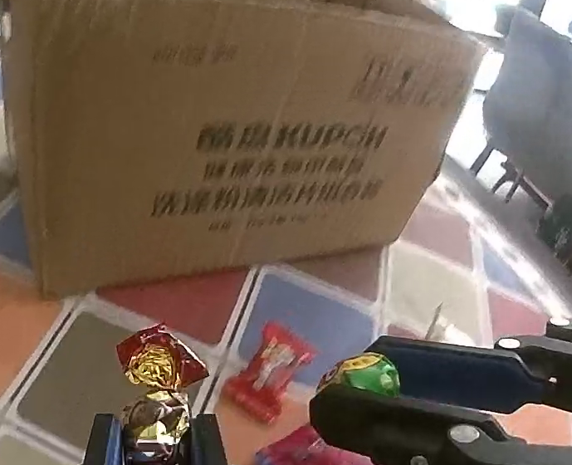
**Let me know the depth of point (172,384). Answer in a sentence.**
Its depth is about 12.8 centimeters.

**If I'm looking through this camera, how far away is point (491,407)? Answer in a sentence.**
Its depth is about 13.8 centimeters.

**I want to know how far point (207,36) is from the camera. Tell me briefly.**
Close to 17.3 centimeters.

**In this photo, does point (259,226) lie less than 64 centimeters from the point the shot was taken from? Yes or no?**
Yes

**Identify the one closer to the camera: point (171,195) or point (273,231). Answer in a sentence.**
Point (171,195) is in front.

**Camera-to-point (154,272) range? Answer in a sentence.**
Its depth is about 24.7 centimeters.

